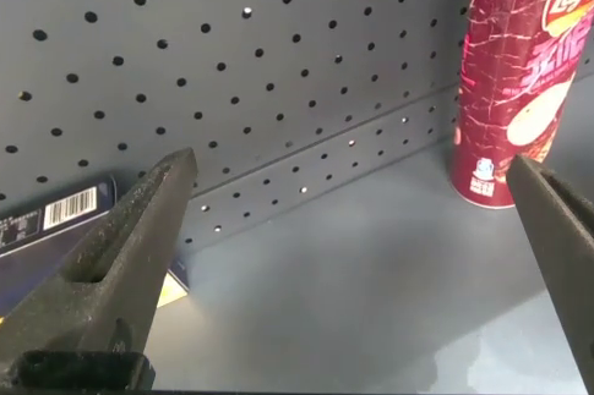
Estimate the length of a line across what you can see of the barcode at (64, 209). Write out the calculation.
True size ≈ 3.1 cm
Opposite edges: (44, 218), (96, 197)
Apparent size = √((96 - 44)² + (218 - 197)²) = 56 px
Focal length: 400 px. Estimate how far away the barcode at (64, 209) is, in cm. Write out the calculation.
Depth = focal length × true size / apparent size = 400 × 3.1 / 56 = 22.1 cm
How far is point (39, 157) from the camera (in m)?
0.228
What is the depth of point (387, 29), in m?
0.269
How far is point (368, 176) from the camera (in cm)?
35.2
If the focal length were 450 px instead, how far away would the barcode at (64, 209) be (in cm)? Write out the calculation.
Depth = focal length × true size / apparent size = 450 × 3.1 / 56 = 24.9 cm
